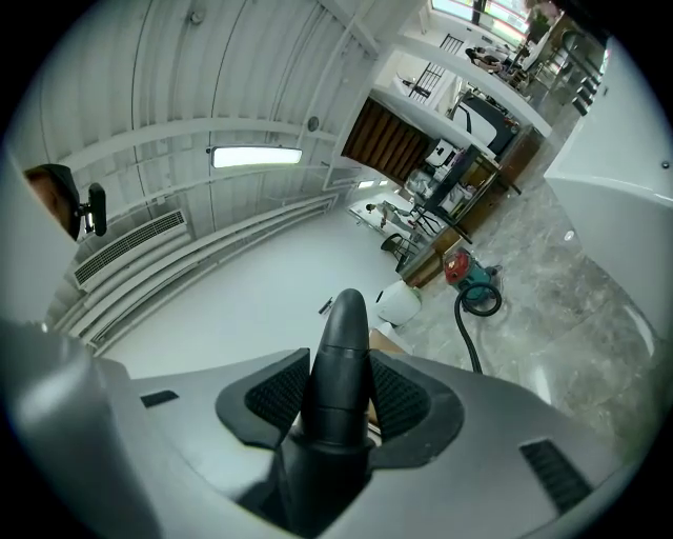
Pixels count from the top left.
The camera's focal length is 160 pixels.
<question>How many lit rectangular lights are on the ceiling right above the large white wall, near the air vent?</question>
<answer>One light</answer>
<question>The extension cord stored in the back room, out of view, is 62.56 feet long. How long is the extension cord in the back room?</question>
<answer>The extension cord is 62.56 feet long.</answer>
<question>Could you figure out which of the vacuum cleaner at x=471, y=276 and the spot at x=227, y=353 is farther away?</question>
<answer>The spot at x=227, y=353.</answer>
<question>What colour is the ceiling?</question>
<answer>The ceiling is white.</answer>
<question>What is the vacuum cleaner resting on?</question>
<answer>The vacuum cleaner is on the shiny grey floor.</answer>
